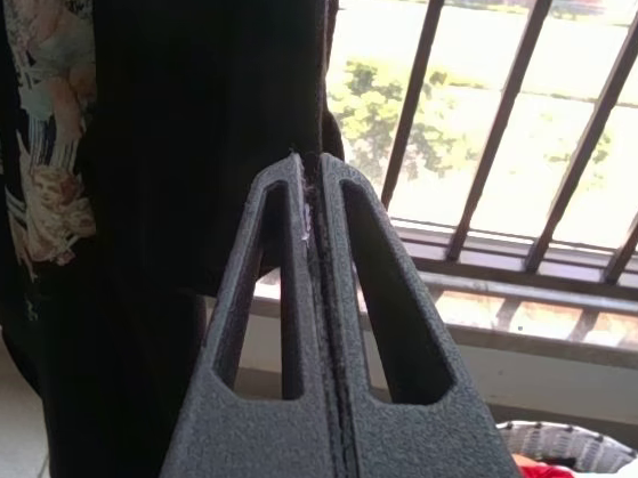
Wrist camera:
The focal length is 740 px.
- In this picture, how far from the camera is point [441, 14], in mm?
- Depth: 944 mm.
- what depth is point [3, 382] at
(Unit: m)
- About 1.274 m.
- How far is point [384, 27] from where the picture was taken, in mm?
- Depth: 970 mm.
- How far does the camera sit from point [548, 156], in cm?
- Close to 110.9 cm.
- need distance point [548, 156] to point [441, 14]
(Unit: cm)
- Estimated: 29.2 cm.
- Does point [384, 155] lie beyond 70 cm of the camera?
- yes
